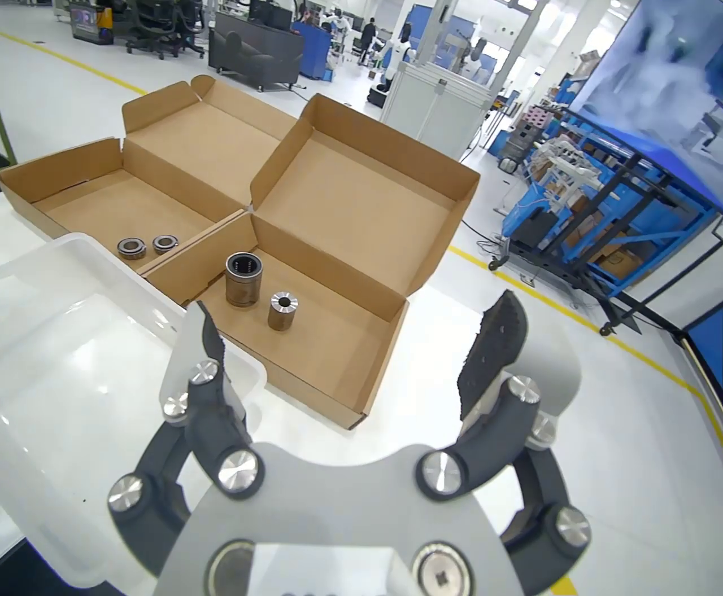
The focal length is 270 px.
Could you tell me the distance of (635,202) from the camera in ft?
5.685

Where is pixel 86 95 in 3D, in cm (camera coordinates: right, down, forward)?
(-197.3, -143.0, 181.8)

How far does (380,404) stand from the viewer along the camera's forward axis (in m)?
0.390

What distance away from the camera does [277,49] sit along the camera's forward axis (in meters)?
2.838

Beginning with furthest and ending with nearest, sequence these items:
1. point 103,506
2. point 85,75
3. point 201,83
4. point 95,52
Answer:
point 95,52
point 85,75
point 201,83
point 103,506

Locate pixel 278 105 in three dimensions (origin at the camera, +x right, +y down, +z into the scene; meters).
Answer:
(-0.823, -2.028, 2.943)

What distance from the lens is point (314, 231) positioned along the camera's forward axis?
0.461 m

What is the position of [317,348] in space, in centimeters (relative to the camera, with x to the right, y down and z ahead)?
(-5.5, 9.2, 41.2)

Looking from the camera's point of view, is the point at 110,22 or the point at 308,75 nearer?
the point at 110,22

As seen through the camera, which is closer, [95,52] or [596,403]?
[596,403]

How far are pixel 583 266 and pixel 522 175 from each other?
9.543ft

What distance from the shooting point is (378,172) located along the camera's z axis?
485mm

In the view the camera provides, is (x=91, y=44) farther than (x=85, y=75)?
Yes

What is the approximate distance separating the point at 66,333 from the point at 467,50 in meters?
3.327

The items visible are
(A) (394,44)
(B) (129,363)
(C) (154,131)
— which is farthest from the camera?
(A) (394,44)

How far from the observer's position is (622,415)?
137.6cm

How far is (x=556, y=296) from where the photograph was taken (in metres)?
2.003

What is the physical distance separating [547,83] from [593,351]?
14.168ft

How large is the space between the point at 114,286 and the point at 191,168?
261 millimetres

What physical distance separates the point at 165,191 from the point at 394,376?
1.806ft

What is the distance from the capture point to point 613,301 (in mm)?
2023

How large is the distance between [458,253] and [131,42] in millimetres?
4113

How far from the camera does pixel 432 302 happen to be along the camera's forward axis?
56.4 centimetres
